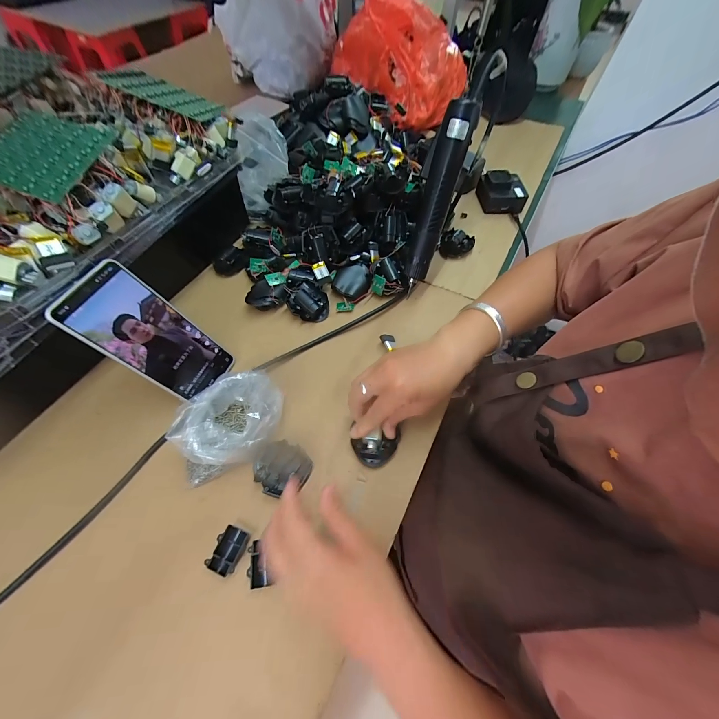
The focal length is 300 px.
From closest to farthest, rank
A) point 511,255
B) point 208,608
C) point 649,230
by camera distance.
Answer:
point 649,230
point 208,608
point 511,255

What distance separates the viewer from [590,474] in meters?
0.22

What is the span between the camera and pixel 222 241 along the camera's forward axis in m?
0.51

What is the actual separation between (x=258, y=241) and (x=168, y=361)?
258mm

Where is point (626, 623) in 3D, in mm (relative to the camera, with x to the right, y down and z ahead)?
(146, 145, 167)

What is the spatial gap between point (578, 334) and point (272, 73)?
981 mm

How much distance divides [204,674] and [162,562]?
99 mm

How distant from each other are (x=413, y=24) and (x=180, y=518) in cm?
103.6

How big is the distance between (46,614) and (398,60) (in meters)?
1.03

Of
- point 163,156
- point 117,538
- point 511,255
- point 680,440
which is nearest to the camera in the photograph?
point 680,440

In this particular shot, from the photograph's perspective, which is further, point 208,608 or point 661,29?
point 661,29

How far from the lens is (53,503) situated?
341 millimetres

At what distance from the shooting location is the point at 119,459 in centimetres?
37.0

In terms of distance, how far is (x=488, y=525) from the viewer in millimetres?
266

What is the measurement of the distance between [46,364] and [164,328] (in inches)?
5.89

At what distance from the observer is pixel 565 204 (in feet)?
2.79

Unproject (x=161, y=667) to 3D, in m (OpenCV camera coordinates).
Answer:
(-0.166, 0.259, 0.255)

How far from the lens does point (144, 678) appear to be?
0.828 feet

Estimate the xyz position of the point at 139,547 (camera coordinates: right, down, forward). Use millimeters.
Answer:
(-217, 185, 300)

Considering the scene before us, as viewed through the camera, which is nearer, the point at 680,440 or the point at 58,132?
the point at 680,440

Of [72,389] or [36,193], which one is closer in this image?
[36,193]

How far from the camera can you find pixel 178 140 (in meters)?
0.35

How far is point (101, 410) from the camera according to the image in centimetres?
37.3
